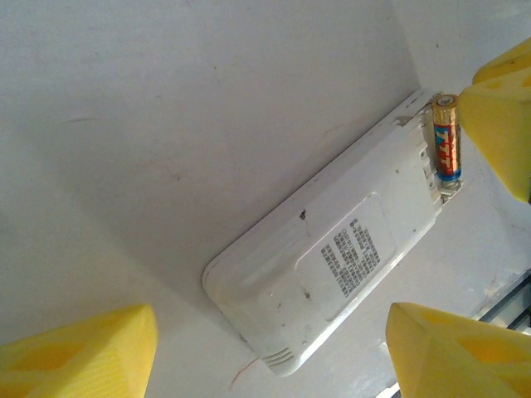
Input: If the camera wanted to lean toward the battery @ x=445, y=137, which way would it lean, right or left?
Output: right
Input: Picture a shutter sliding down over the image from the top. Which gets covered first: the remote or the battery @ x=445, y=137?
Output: the battery
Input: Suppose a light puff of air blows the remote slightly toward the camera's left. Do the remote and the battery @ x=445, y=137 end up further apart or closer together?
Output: further apart
